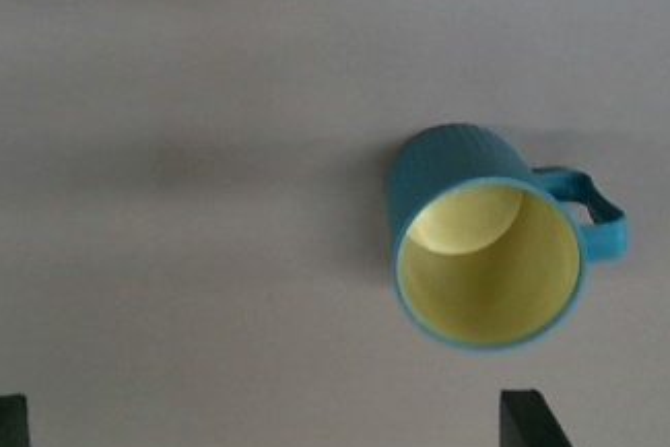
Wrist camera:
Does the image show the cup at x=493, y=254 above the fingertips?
yes
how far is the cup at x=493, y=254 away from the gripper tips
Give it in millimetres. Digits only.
278
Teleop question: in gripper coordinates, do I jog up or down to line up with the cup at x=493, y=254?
down
